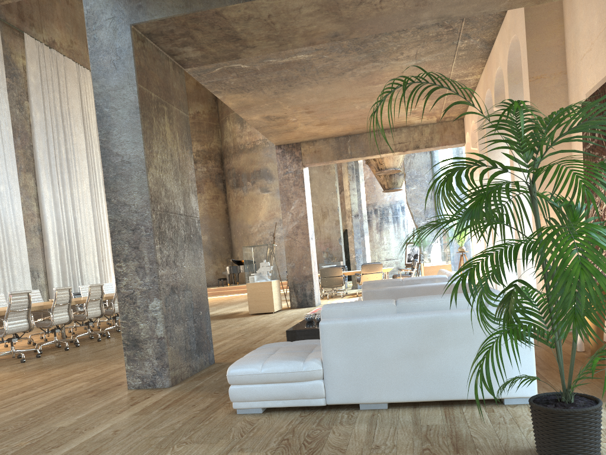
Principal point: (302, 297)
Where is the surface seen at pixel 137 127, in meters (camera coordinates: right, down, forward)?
(-1.49, -1.53, 4.67)

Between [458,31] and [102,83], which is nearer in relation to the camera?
[102,83]

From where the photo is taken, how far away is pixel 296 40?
17.2ft

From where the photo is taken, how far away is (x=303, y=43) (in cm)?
532

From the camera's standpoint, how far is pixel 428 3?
473 cm

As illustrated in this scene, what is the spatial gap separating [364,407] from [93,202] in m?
17.2

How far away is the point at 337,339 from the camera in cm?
349

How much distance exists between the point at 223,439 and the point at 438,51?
6550mm

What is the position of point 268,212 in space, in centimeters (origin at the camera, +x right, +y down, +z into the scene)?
(-174, -426, 2611)

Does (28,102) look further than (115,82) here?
Yes

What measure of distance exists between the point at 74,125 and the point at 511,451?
1858cm

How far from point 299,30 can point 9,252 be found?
40.4ft

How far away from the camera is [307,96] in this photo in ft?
29.1

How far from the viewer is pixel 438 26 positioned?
6586 mm

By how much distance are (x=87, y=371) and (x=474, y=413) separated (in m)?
4.63

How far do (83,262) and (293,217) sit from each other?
29.2 feet

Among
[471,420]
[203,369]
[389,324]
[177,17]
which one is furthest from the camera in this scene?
[203,369]

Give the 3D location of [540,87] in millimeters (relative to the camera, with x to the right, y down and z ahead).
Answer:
(2549, -2256, 5579)

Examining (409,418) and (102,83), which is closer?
(409,418)

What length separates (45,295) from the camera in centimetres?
1577

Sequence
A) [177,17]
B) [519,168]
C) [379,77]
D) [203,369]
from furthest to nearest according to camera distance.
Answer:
[379,77] > [203,369] > [177,17] > [519,168]

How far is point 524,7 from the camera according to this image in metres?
5.55

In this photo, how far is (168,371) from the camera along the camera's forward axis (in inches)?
189
